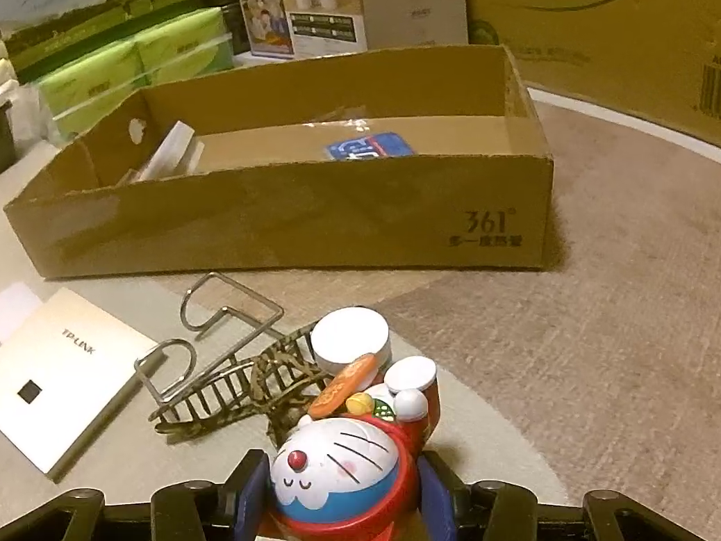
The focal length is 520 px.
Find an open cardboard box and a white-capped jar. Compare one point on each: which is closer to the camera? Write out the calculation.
Open cardboard box: at (289, 224), depth ≈ 26.3 cm
White-capped jar: at (349, 335), depth ≈ 20.2 cm
Comparison: 20.2 < 26.3
Closer: white-capped jar
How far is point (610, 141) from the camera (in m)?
0.35
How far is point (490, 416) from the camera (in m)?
0.20
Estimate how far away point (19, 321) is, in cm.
27.4
